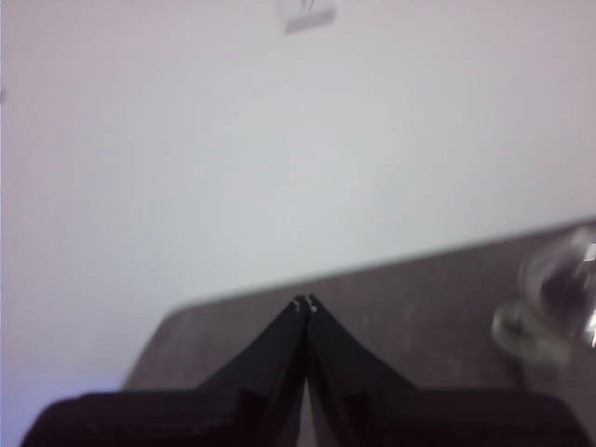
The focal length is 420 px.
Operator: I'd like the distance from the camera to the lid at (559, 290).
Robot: Close to 42.8 cm.
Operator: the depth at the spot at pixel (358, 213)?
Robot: The camera is 80.6 cm from the spot at pixel (358, 213).
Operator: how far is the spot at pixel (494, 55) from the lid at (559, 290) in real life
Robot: Straight line: 46.4 cm.
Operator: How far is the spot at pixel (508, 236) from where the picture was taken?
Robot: Somewhere near 81.5 cm.
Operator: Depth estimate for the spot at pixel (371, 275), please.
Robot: Roughly 80.2 cm.
